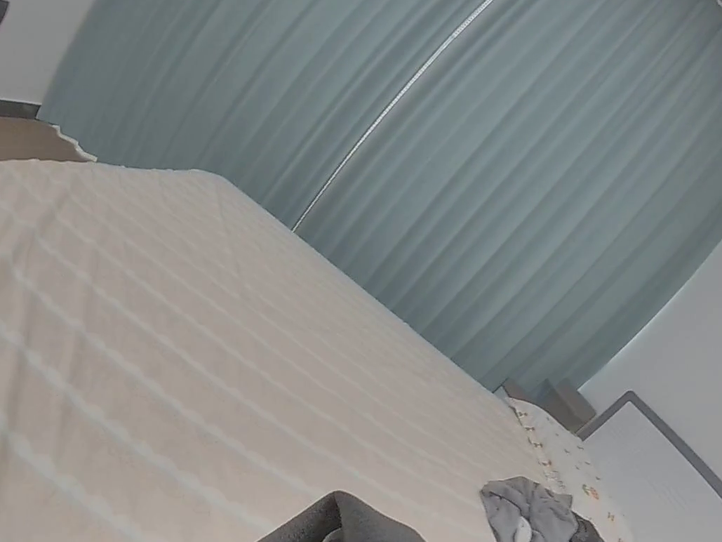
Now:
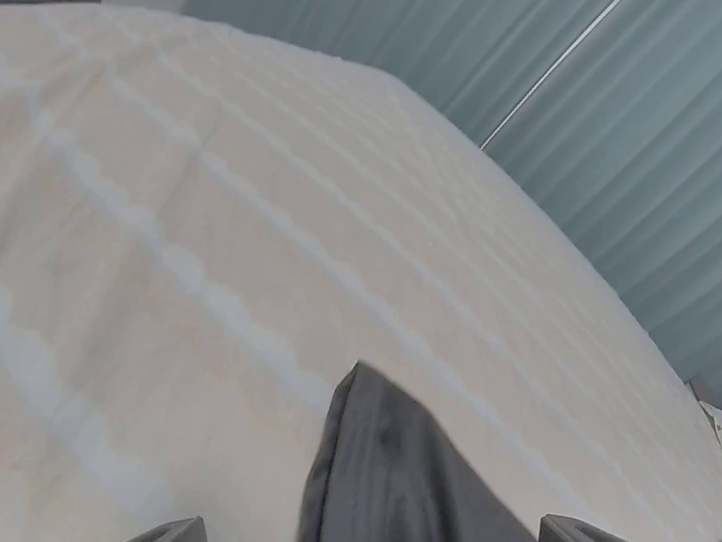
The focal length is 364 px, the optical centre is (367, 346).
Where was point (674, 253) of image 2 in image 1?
[463, 286]
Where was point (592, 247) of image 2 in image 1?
[396, 291]
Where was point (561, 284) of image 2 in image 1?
[332, 327]
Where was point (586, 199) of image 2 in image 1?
[386, 255]
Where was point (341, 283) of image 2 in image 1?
[163, 343]
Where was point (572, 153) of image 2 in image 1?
[370, 220]
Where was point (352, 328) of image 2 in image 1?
[168, 361]
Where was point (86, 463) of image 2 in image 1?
[78, 402]
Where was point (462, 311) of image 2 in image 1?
[232, 350]
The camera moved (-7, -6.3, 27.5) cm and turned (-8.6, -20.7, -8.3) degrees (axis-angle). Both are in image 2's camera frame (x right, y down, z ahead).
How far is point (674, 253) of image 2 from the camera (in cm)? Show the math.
Same point in image 1: (463, 286)
Lens distortion: too large to triangulate
Depth ≈ 105.6 cm
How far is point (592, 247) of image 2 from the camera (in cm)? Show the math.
Same point in image 1: (396, 291)
Lens distortion: too large to triangulate
Depth ≈ 119.1 cm
